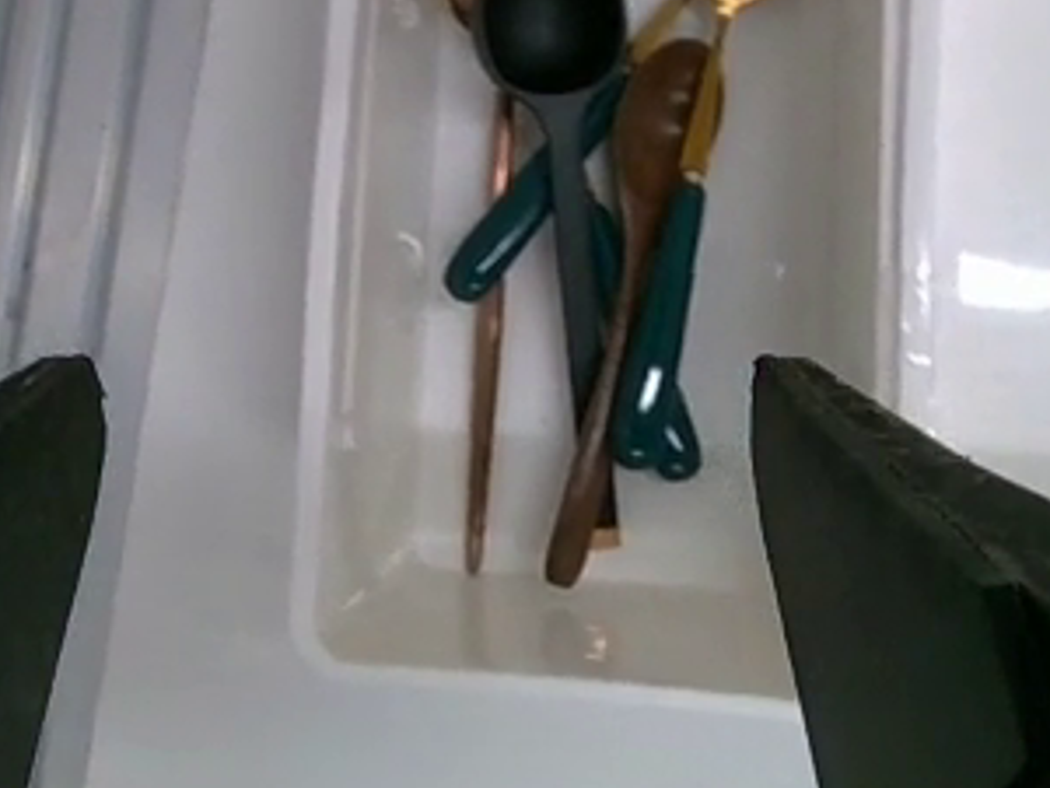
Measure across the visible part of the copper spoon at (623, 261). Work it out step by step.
Physical size ≈ 15.7 cm
Edges: (553, 581), (672, 44)
Size in pixels = √((672 − 553)² + (581 − 44)²) = 550 px
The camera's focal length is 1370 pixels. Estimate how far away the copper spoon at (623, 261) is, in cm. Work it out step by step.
Depth = focal length × physical size ÷ size in pixels = 1370 × 15.7 ÷ 550 = 39.1 cm
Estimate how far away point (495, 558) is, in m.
0.409
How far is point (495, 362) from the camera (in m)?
0.412
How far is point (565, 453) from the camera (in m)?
0.409
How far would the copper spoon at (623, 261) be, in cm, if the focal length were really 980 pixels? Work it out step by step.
Depth = focal length × physical size ÷ size in pixels = 980 × 15.7 ÷ 550 = 28.0 cm
